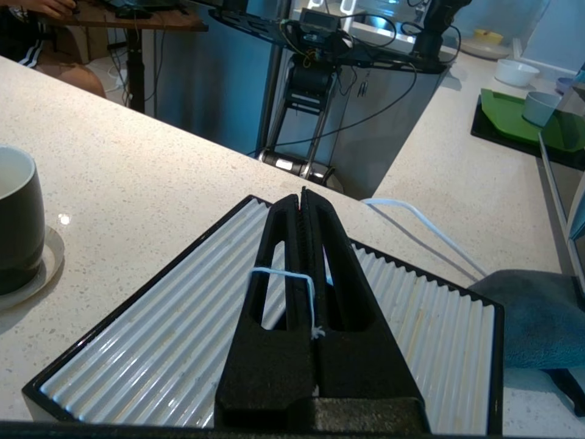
Find the depth of the spot at pixel column 454, row 41.
A. 7.2 ft B. 4.1 ft
Answer:
B
Find the depth of the spot at pixel column 198, row 319.
A. 1.0 ft B. 0.7 ft C. 0.3 ft D. 0.4 ft
Answer:
D
Find the depth of the spot at pixel column 492, row 138.
A. 2.5 ft B. 5.1 ft C. 10.5 ft D. 21.7 ft
Answer:
A
Find the depth of the spot at pixel column 483, row 52.
A. 8.4 ft B. 4.3 ft
Answer:
B
Find the depth of the spot at pixel column 275, row 95.
A. 11.4 ft B. 5.4 ft C. 7.8 ft
Answer:
B
Find the depth of the spot at pixel column 314, row 86.
A. 2.7 ft B. 1.8 ft C. 6.1 ft D. 4.0 ft
Answer:
D
I need to know if the spot at pixel column 467, row 107 is closer than 4 ft to the camera.
A. Yes B. No
Answer:
A
Tell me how far it is between the spot at pixel column 492, row 138 and the spot at pixel column 483, row 52.
A. 2.4 ft B. 3.8 ft
Answer:
A
